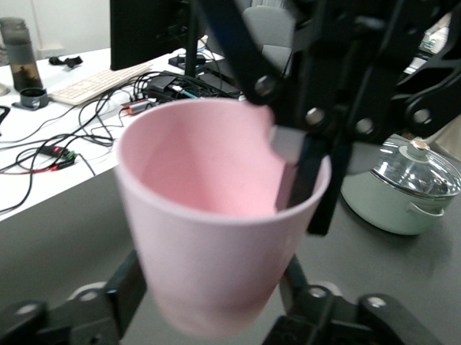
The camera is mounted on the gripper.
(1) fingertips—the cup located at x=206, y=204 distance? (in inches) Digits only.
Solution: 1.5
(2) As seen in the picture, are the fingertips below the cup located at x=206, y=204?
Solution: yes
